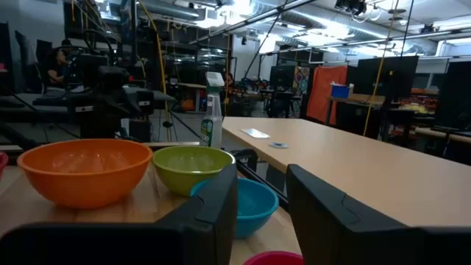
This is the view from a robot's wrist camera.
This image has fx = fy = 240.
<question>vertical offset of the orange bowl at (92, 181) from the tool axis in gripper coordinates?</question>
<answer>down: 0.149 m</answer>
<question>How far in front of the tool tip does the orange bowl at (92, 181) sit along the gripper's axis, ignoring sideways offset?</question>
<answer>0.233 m</answer>
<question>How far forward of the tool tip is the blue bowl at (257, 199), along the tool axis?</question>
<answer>0.288 m</answer>
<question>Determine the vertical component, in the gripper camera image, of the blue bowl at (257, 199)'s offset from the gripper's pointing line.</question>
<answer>down: 0.221 m</answer>
